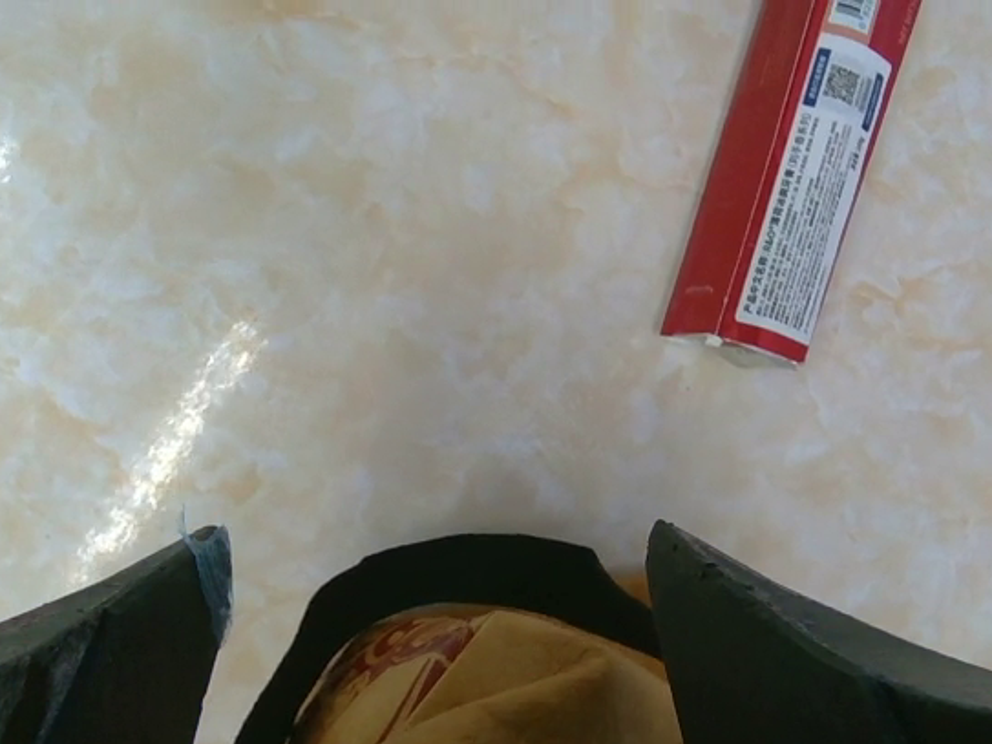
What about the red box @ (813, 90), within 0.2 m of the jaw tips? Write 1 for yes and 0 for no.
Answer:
0
